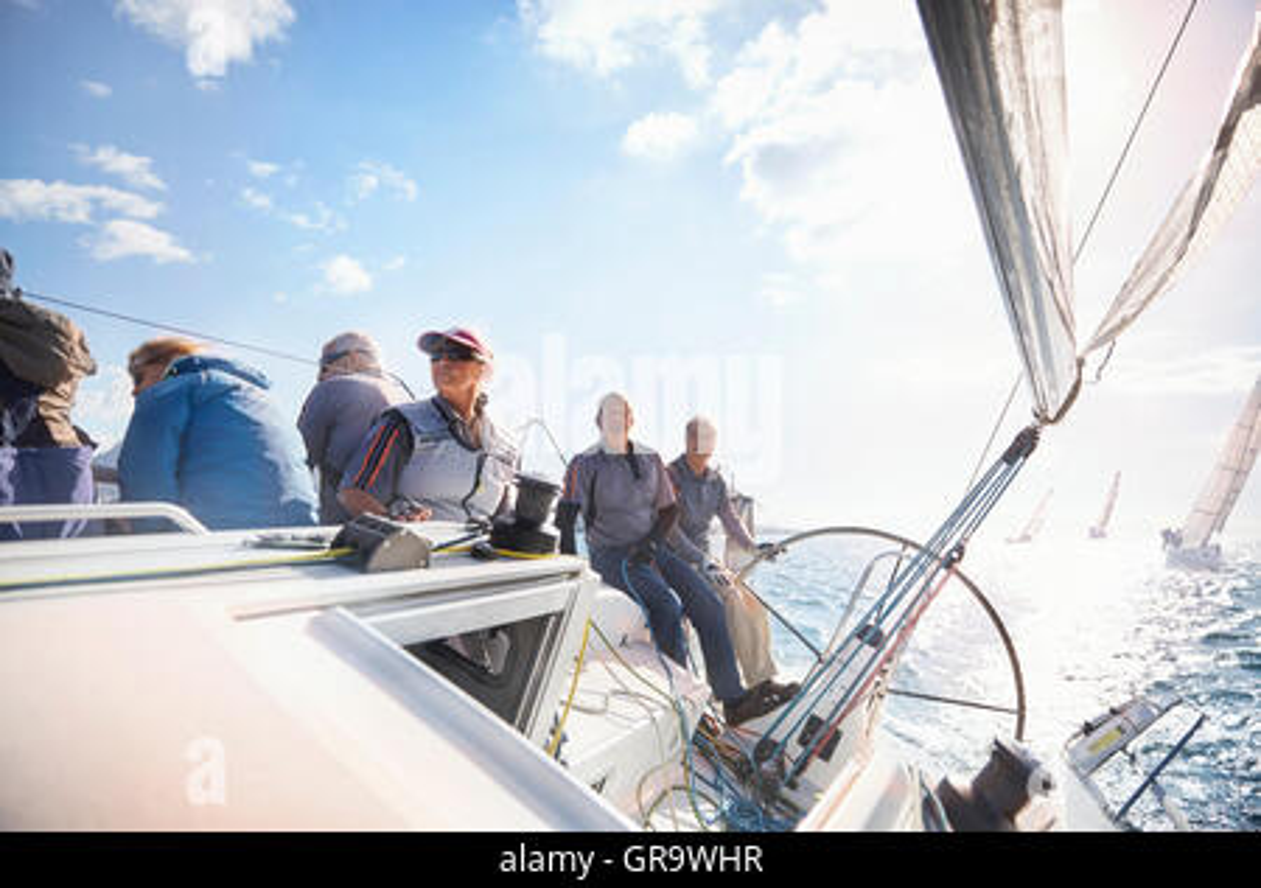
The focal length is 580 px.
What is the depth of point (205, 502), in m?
1.691
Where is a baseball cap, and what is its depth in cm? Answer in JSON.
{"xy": [458, 340], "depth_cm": 195.8}
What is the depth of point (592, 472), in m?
2.899
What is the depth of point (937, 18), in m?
1.098
